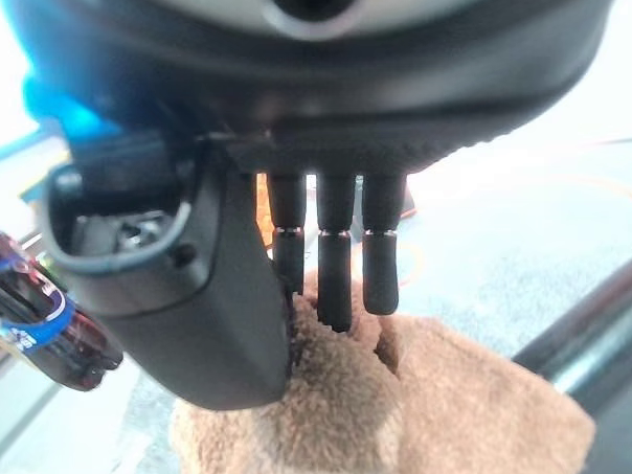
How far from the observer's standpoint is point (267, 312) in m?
0.08

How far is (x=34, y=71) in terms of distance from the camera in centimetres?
4.3

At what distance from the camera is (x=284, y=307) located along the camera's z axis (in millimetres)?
90

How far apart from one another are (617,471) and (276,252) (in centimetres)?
14.5

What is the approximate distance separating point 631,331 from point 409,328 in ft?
0.32

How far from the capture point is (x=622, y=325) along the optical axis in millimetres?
139

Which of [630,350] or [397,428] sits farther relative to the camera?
[630,350]

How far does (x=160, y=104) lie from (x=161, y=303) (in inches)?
1.26

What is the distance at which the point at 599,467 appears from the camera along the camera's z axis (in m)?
0.11

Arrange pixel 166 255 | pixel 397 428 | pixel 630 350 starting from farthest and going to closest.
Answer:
1. pixel 630 350
2. pixel 397 428
3. pixel 166 255

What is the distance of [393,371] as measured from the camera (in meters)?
0.12

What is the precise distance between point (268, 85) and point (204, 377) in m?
0.06

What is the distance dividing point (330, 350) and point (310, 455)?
0.03 metres

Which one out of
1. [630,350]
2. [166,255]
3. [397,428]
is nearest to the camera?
[166,255]

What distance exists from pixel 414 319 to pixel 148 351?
10.4cm

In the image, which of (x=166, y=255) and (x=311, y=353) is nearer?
(x=166, y=255)

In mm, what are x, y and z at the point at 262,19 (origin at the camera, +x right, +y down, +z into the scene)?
(-7, -28, 42)

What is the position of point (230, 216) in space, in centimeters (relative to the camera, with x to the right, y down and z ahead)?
(-1.6, -0.4, 6.0)

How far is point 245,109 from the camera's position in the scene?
2.04 inches

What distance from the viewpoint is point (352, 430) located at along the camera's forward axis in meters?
0.09

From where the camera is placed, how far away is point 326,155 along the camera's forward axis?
65 millimetres

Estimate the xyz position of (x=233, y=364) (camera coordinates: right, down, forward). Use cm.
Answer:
(-1.8, 2.8, 6.8)

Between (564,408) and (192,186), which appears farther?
(564,408)
